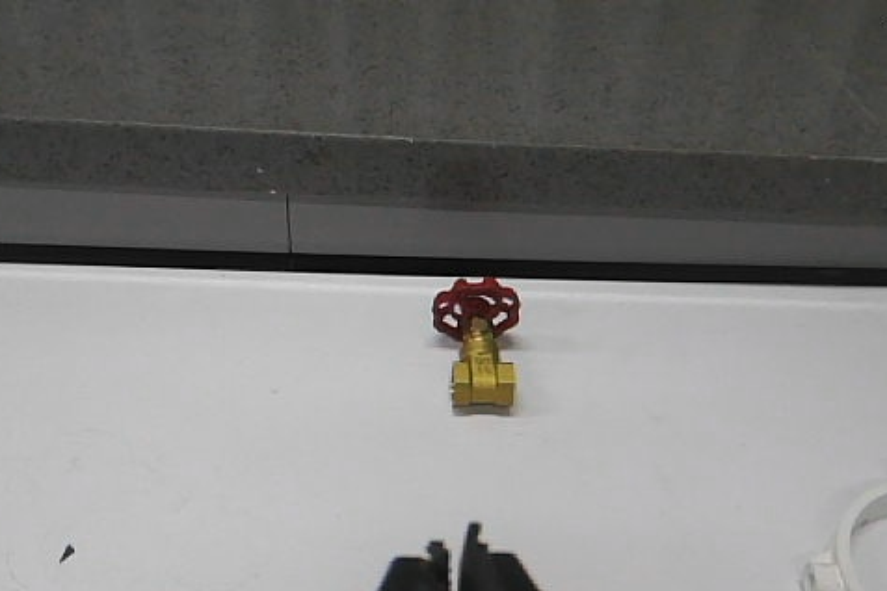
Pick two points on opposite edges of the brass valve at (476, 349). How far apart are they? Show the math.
Physical size ≈ 7.2 cm
Opposite edges: (476, 283), (476, 404)
Apparent size = 404 − 283 = 121 px
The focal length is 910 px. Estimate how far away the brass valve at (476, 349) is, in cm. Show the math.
Depth = focal length × physical size ÷ apparent size = 910 × 7.2 ÷ 121 = 54.1 cm
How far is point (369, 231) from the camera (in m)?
0.586
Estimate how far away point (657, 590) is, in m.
0.421
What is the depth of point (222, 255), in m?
0.596
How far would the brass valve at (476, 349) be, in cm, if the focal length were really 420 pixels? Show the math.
Depth = focal length × physical size ÷ apparent size = 420 × 7.2 ÷ 121 = 25.0 cm
